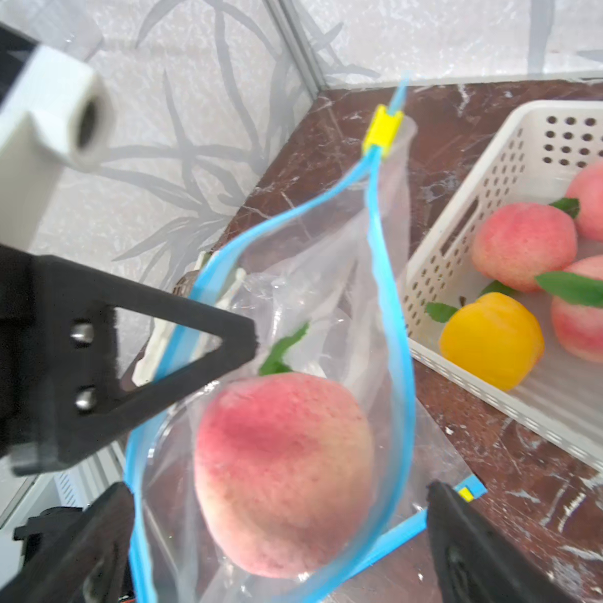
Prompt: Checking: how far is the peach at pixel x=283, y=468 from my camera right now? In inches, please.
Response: 4.7 inches

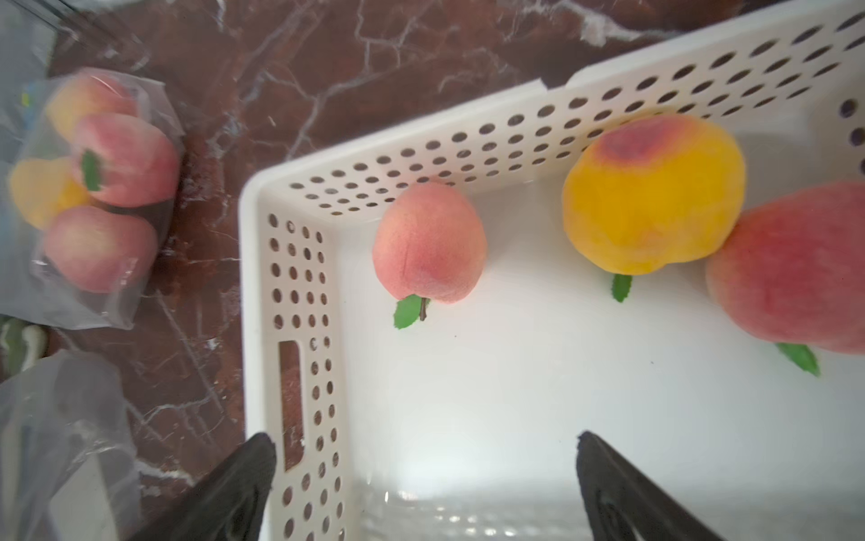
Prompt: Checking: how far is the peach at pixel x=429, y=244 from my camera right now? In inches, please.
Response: 6.5 inches

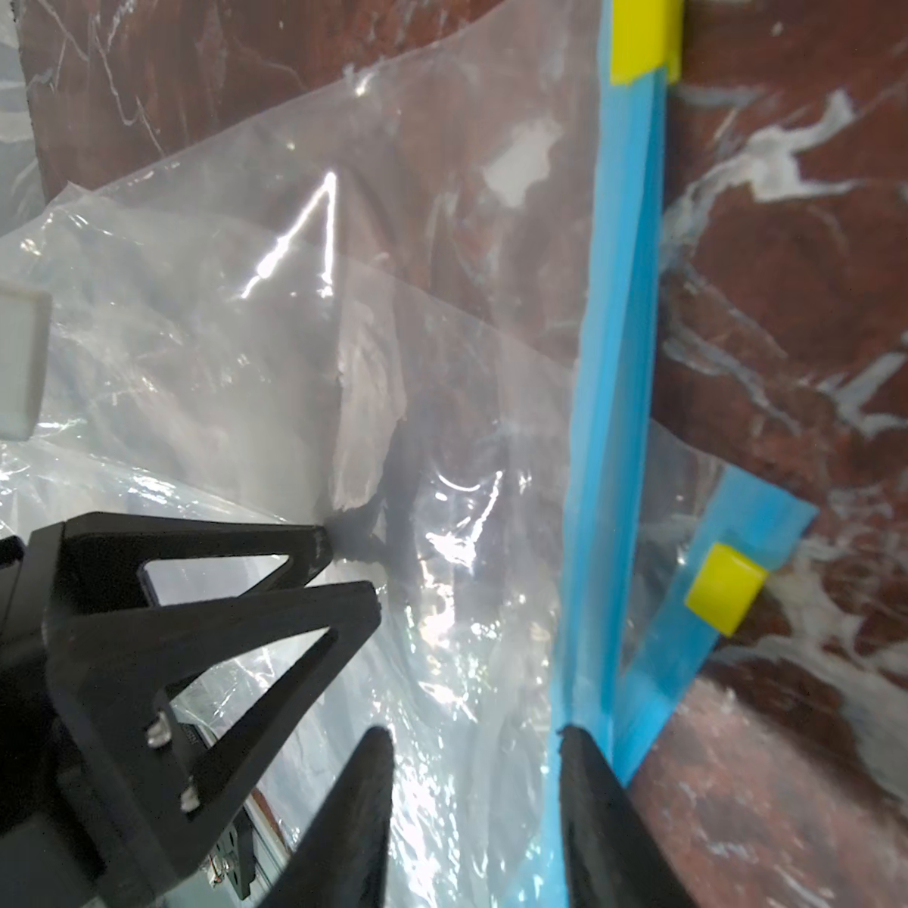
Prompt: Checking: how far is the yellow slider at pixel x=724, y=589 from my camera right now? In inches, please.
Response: 3.6 inches

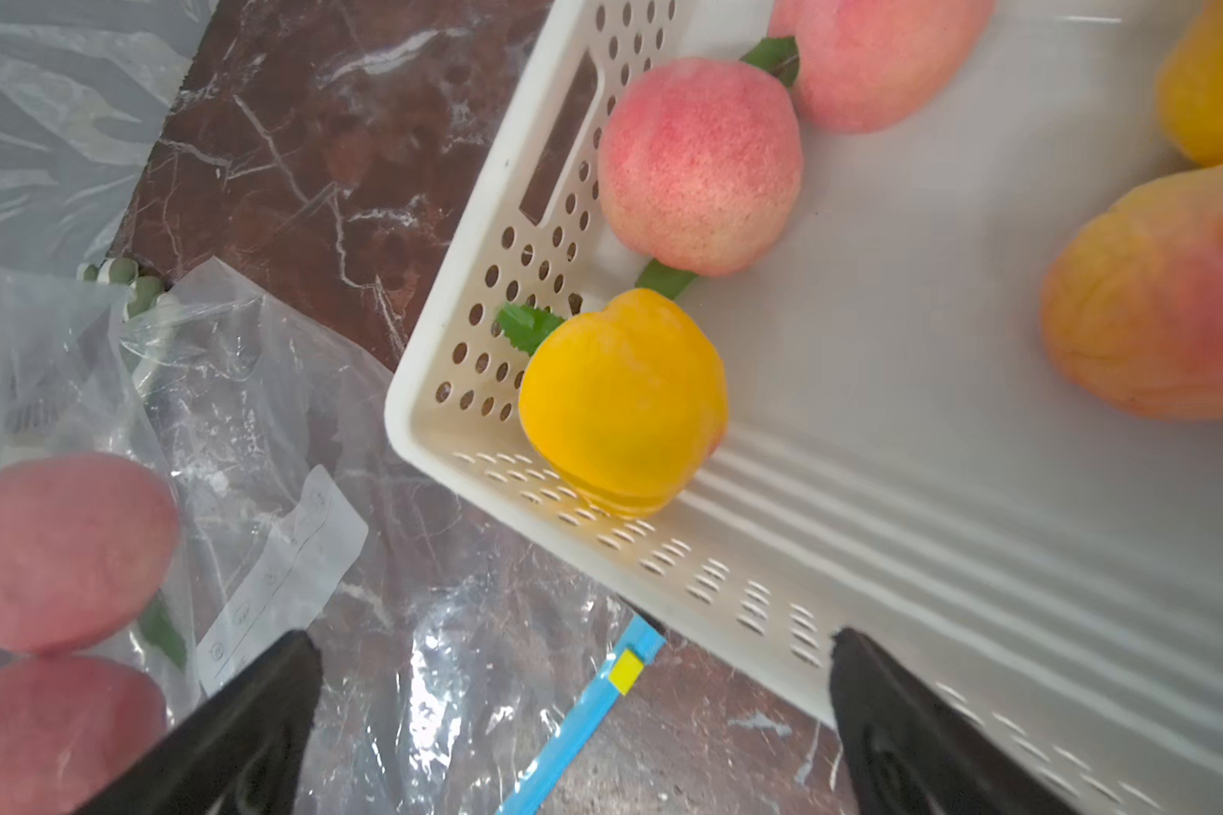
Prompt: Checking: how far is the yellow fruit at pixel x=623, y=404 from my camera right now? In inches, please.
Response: 6.5 inches

